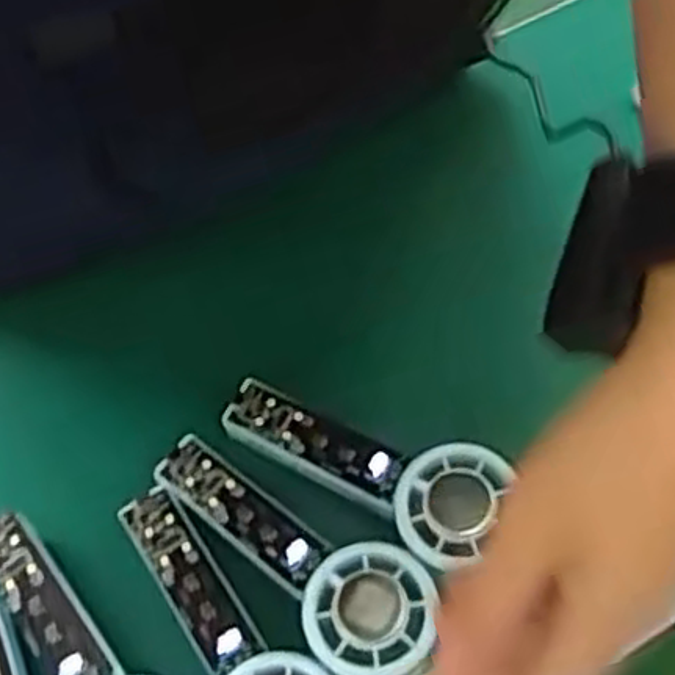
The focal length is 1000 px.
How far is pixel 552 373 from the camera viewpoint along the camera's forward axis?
49.5 centimetres

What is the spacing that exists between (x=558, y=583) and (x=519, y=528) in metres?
0.02

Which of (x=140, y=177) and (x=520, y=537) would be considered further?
(x=140, y=177)

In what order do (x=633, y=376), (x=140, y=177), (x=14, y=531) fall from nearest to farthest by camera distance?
(x=633, y=376)
(x=140, y=177)
(x=14, y=531)

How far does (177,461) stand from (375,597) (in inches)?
4.51

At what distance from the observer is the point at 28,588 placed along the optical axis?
451 millimetres

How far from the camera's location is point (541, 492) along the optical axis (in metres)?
0.29

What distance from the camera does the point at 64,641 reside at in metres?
0.44

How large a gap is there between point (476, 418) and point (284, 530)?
0.12 metres

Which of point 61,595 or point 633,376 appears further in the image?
point 61,595

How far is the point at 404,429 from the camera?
51.8 cm

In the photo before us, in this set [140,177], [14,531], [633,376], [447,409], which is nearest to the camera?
[633,376]

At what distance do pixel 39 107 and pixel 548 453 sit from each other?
0.23m

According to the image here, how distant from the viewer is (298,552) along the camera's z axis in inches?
17.54

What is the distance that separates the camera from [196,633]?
0.44 metres

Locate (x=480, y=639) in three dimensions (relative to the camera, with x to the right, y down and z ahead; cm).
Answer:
(4.2, 8.9, 30.1)

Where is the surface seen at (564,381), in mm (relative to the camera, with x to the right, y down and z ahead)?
(112, 21, 495)

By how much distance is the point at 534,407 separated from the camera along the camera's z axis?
1.653ft

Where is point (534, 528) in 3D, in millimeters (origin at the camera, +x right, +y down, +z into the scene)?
(57, 55, 292)

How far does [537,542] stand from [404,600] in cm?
15.0

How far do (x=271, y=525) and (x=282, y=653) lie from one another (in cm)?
5.6

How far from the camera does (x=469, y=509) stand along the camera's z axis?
44.6 cm

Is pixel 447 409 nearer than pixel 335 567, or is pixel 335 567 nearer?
pixel 335 567
